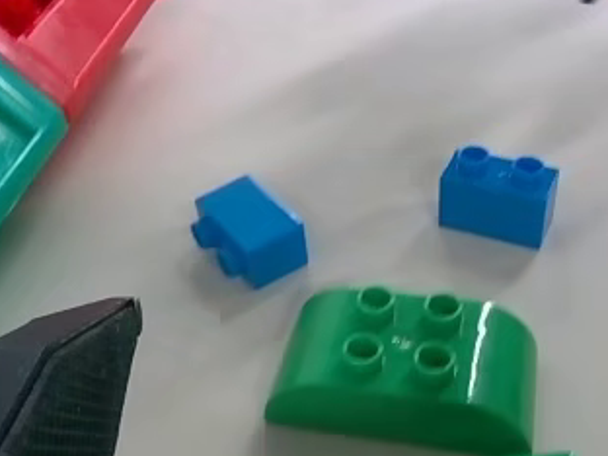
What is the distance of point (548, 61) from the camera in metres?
0.31

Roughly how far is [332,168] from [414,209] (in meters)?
0.04

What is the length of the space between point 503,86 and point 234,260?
13.8cm

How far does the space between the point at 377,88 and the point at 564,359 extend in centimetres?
14.7

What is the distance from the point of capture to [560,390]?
19.4cm

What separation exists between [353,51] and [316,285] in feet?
0.46

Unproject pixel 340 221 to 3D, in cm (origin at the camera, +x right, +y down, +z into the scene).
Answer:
(1.2, -0.2, 25.2)

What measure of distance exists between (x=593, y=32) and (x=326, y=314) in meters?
0.21

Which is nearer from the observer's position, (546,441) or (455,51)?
(546,441)

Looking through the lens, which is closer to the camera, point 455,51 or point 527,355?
point 527,355

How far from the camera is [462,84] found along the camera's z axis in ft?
1.00

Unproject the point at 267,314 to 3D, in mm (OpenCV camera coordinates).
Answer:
(-10, 26, 224)

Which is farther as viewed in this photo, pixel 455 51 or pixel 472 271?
pixel 455 51

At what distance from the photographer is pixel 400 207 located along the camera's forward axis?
0.834ft

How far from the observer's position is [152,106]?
321mm

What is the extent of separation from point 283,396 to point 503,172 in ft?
0.33

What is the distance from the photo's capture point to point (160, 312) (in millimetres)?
230

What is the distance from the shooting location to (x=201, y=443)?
0.634 feet

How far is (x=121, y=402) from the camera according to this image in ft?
0.31

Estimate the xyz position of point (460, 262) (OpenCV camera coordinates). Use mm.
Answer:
(48, 11, 233)

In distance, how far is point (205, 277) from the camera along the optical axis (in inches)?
9.41
